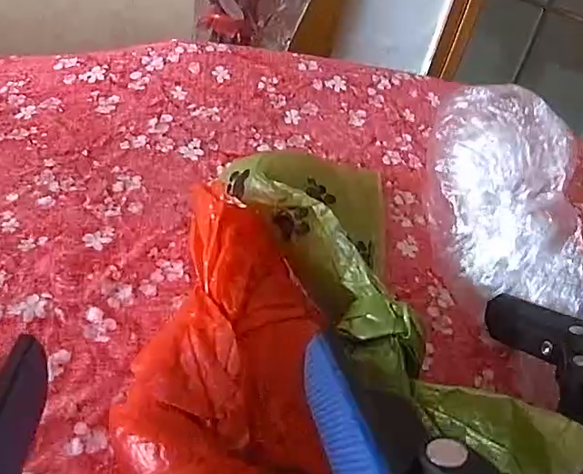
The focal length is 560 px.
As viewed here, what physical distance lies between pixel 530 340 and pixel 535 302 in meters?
0.021

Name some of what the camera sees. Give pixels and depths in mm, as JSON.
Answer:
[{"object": "orange bag", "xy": [228, 390], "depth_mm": 126}]

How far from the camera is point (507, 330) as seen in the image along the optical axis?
202mm

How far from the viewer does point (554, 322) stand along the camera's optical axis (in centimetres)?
18.4

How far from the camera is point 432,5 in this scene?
34.47 inches

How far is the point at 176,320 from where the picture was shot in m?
0.142

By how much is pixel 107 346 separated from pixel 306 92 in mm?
182

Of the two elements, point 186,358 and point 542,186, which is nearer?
point 186,358

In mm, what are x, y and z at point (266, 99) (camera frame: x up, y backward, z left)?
(71, -283, 12)

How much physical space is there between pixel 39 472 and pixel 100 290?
6.9cm

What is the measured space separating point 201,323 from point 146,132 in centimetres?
13.8

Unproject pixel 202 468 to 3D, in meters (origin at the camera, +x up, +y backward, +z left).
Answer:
(-0.051, -0.114, 0.018)

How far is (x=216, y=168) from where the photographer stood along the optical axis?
0.804ft

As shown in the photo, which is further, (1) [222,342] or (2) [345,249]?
(2) [345,249]

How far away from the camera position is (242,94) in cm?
28.1

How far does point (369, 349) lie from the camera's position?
0.538 feet

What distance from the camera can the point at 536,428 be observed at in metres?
0.136

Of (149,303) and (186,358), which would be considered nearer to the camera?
(186,358)
